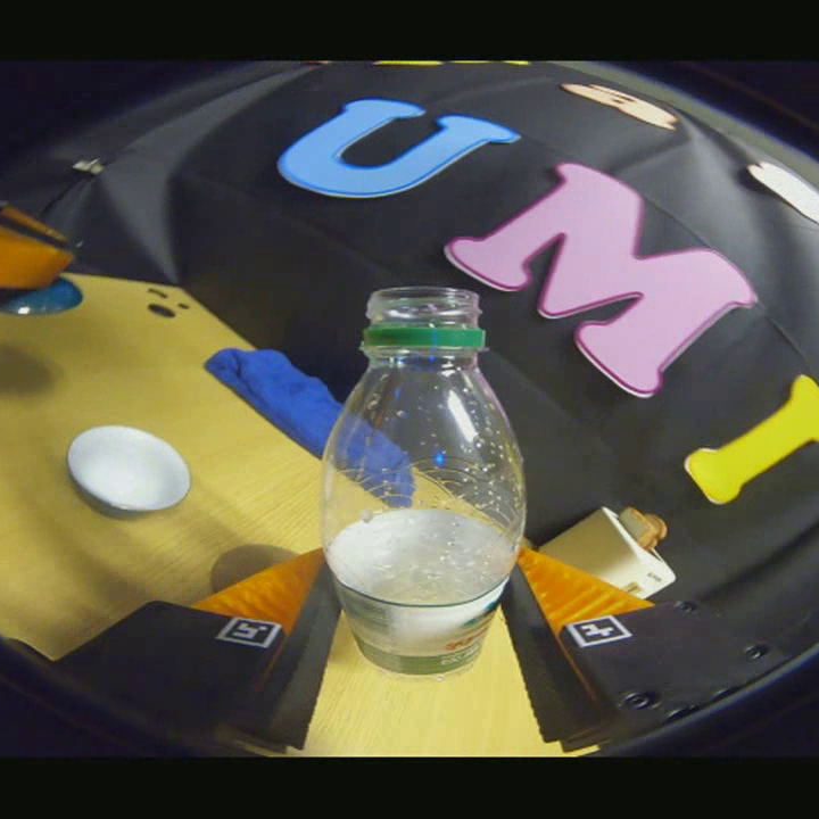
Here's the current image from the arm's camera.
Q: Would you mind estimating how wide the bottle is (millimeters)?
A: About 58 millimeters
